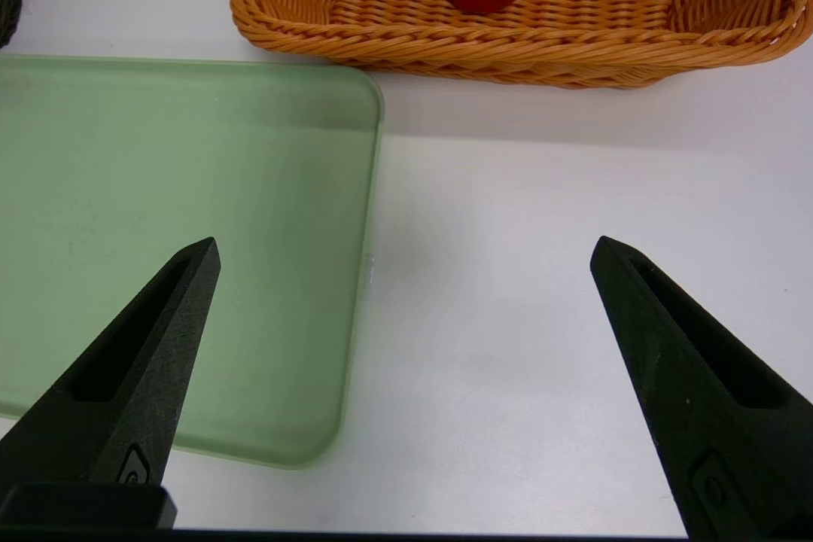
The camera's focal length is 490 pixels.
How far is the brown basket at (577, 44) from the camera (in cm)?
23.9
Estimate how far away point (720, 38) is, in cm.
22.8
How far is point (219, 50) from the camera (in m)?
0.367
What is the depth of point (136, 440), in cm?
7.5
